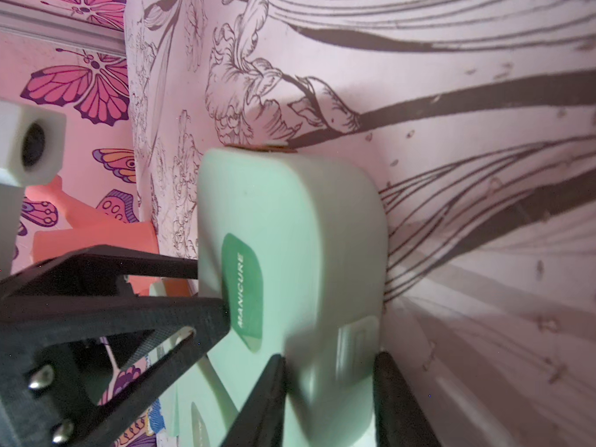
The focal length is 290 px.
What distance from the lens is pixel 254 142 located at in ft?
0.541

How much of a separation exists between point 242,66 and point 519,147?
5.95 inches

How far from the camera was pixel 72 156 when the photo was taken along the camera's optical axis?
55.7 cm

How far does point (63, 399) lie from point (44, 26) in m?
0.622

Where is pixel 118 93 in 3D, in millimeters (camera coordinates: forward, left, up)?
(586, 336, 232)

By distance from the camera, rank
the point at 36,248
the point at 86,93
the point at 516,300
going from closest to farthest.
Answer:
1. the point at 516,300
2. the point at 36,248
3. the point at 86,93

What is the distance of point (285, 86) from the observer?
13.5 centimetres

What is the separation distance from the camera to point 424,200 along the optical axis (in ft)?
0.265

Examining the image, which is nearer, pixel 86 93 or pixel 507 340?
pixel 507 340

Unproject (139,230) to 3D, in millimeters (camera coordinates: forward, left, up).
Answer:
(428, 210, -8)

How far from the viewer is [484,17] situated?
0.062m

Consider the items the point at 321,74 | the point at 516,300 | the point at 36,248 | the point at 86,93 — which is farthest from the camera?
the point at 86,93

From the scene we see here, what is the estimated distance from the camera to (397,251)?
0.298 ft

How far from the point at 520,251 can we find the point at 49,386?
0.516ft

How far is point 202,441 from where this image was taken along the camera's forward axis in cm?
19.3

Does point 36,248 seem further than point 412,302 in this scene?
Yes

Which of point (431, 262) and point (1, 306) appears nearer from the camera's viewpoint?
point (431, 262)

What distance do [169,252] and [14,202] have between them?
220 mm

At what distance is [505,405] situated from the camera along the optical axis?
0.069m

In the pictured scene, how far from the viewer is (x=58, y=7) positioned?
498mm

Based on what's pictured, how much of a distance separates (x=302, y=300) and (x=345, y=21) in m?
0.090

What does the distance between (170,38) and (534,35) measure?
12.52 inches

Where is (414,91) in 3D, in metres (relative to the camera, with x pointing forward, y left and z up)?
(0.080, -0.034, 0.036)
